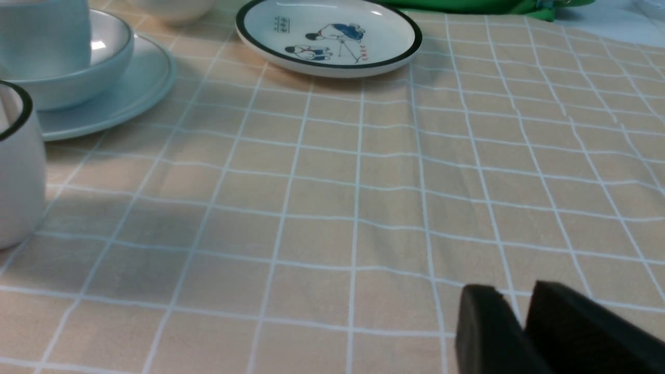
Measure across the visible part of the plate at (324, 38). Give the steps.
Actual size ≈ 17.8 cm
Edges: (241, 38), (422, 38)
Size in pixels = 422 − 241 = 181 px
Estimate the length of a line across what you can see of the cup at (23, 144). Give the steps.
Actual size ≈ 8.3 cm
Edges: (23, 89), (23, 239)
Size in pixels = 239 − 89 = 150 px
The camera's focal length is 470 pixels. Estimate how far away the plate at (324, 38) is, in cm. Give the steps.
Depth = focal length × actual size ÷ size in pixels = 470 × 17.8 ÷ 181 = 46.2 cm
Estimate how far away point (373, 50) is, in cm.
48.9
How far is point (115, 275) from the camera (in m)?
0.263
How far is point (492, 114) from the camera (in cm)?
42.9
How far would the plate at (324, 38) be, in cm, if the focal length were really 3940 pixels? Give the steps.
Depth = focal length × actual size ÷ size in pixels = 3940 × 17.8 ÷ 181 = 387.5 cm
